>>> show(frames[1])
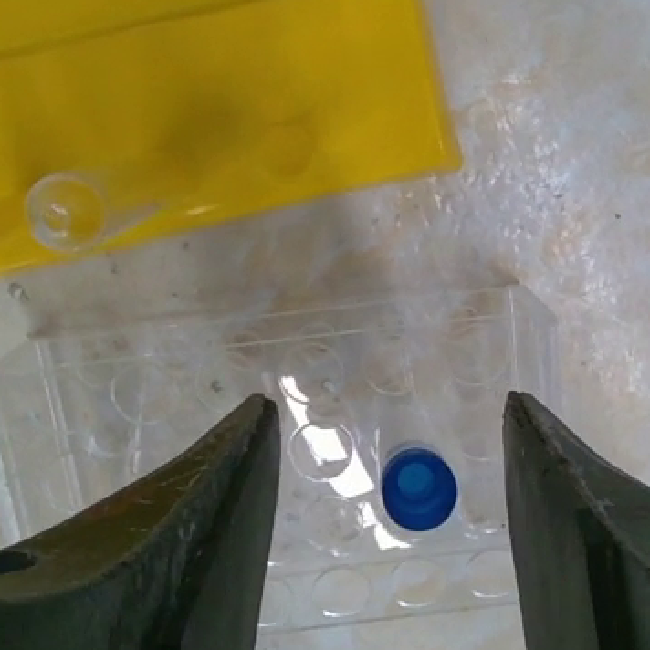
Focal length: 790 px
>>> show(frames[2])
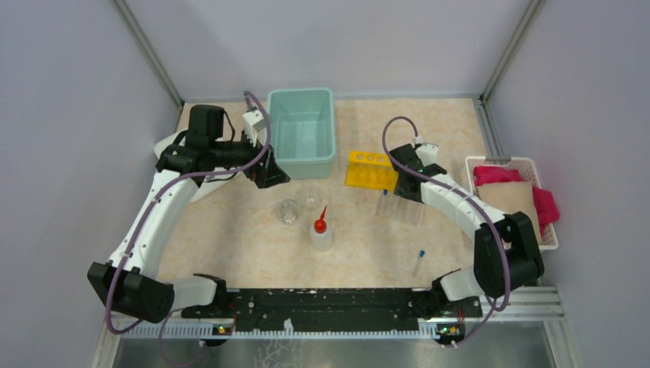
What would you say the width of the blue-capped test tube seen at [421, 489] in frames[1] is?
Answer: 13 mm
